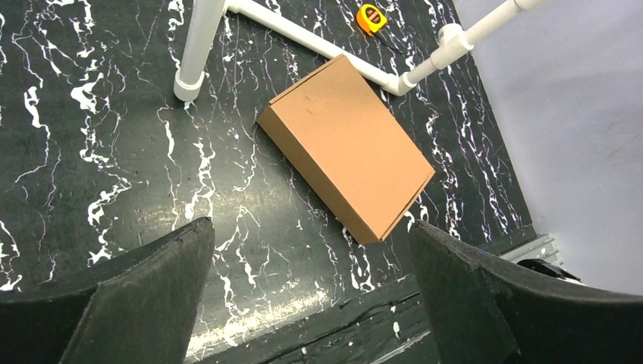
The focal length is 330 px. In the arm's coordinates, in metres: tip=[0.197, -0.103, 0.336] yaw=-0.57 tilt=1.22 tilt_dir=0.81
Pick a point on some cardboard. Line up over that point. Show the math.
Cardboard: pixel (334, 129)
Going straight down, the gripper lands at: (197, 262)
Gap right in the image ≈ 0.168 m
Gap up in the image ≈ 0.201 m
Image right, in the arm's axes = (cos(yaw), sin(yaw)) = (cos(-0.57), sin(-0.57)) = (0.842, -0.540)
Image up, in the arm's axes = (-sin(yaw), cos(yaw)) = (0.540, 0.842)
Move = gap right × image right + gap up × image up = 0.168 × (0.842, -0.540) + 0.201 × (0.540, 0.842) = (0.250, 0.079) m
Goal = tip + move = (0.197, -0.103) + (0.250, 0.079) = (0.447, -0.024) m
Length of the move = √(0.250² + 0.079²) = 0.262 m
Lined up before the move (within 0.02 m)? 0.262 ≥ 0.02, so no
